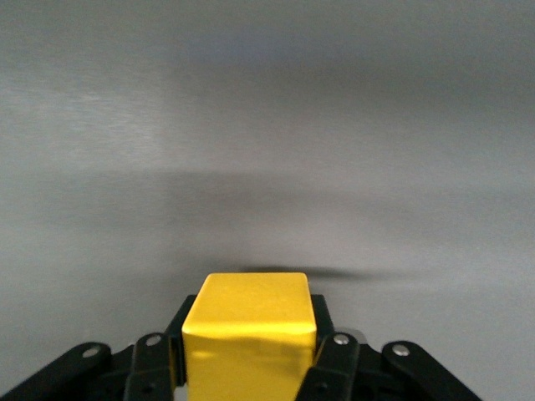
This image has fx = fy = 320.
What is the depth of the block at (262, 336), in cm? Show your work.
Physical span ≈ 4.7 cm
Edge pixels: (182, 336), (316, 336)
Apparent span = 316 − 182 = 134 px
Distance = focal length × physical span / apparent span = 320 × 4.7 / 134 = 11.2 cm
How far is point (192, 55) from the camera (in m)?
0.166
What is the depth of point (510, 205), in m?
0.178
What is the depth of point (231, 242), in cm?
18.2
